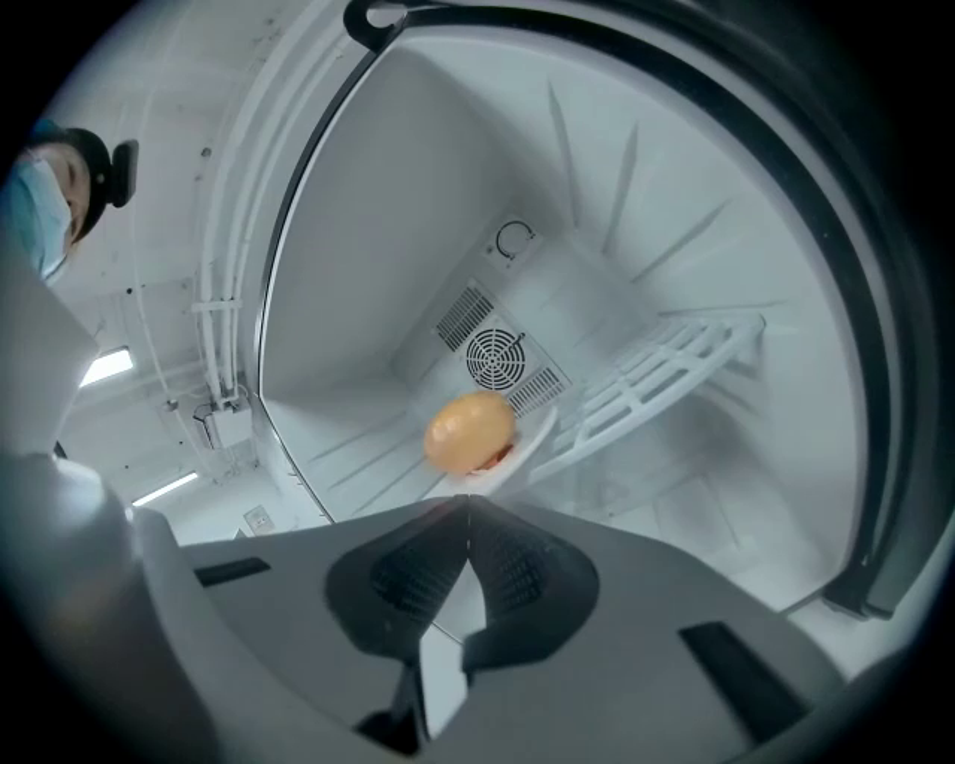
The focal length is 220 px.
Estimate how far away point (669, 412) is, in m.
0.212
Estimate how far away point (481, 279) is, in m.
0.273
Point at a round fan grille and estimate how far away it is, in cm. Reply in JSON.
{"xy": [496, 354], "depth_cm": 29.1}
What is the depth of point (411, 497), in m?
0.281
